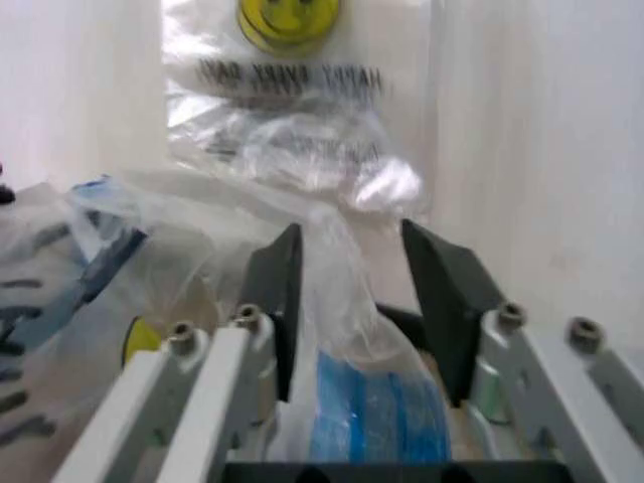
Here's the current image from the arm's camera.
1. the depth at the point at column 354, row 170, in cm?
The camera is 38 cm from the point at column 354, row 170.
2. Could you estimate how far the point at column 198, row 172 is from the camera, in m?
Its depth is about 0.42 m.
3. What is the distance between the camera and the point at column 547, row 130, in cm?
About 35 cm from the camera.
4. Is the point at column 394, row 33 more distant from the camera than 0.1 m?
Yes
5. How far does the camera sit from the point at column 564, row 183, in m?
Looks like 0.36 m.
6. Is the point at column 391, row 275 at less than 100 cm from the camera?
Yes
